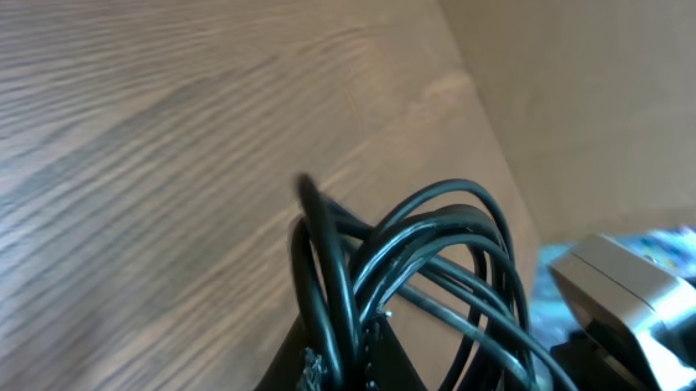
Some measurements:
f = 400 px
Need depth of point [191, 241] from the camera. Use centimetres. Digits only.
26.9
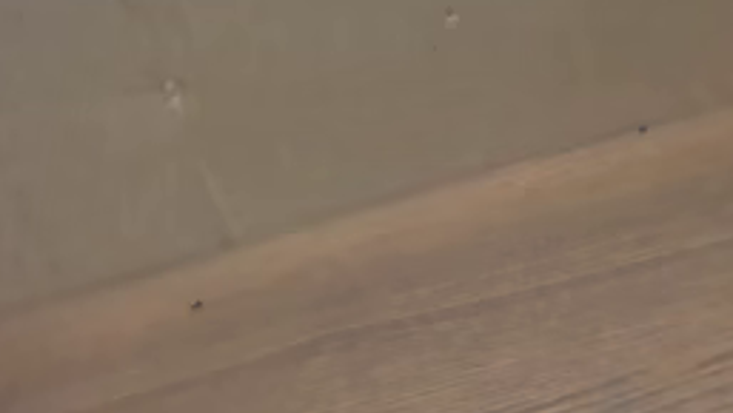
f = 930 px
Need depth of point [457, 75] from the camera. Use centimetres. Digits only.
61.8
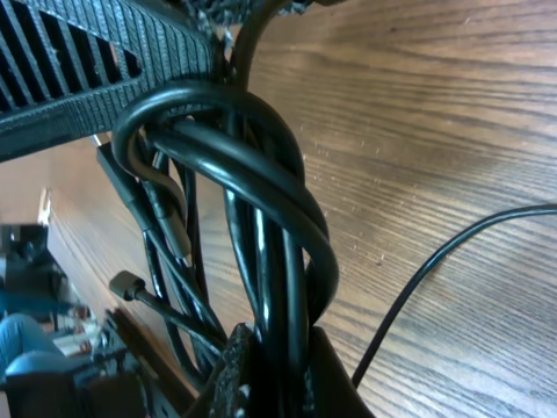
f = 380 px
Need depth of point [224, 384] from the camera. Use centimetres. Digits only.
6.5
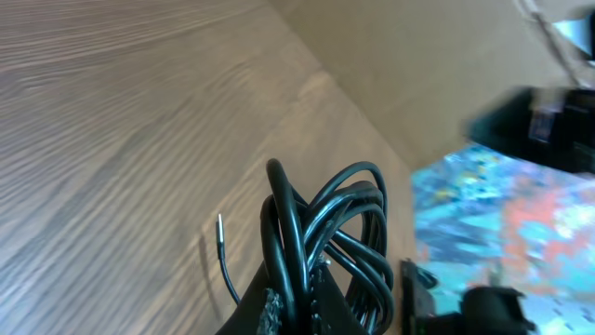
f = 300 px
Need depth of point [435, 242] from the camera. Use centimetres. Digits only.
110.6
